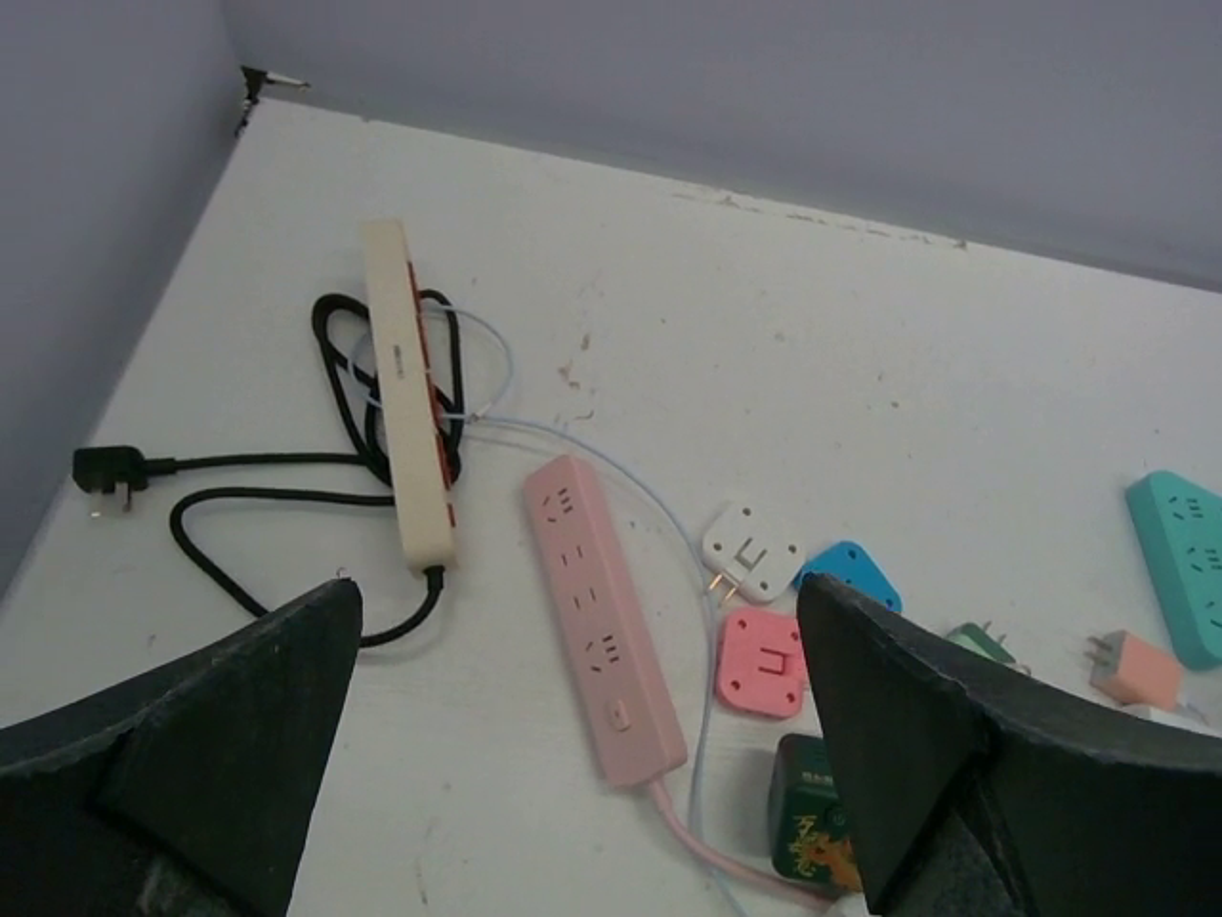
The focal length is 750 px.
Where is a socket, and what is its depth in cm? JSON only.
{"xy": [1177, 514], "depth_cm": 55.9}
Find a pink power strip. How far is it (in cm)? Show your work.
Position in the image: (621, 686)
Endpoints: (555, 461), (650, 779)
Apparent span = sqrt((650 - 555)**2 + (779 - 461)**2) = 332 px
Actual span ~ 19.9 cm
Distance = focal length * actual span / apparent span = 750 * 19.9 / 332 = 45.0 cm
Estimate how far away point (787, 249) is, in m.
0.66
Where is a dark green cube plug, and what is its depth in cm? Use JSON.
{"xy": [808, 822], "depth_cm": 38.1}
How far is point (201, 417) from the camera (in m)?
0.50
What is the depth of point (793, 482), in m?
0.55
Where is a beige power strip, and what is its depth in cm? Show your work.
Position in the image: (413, 447)
Endpoints: (381, 398), (432, 390)
Apparent span = sqrt((432 - 381)**2 + (398 - 390)**2) = 52 px
Actual span ~ 3.1 cm
Distance = focal length * actual span / apparent span = 750 * 3.1 / 52 = 44.7 cm
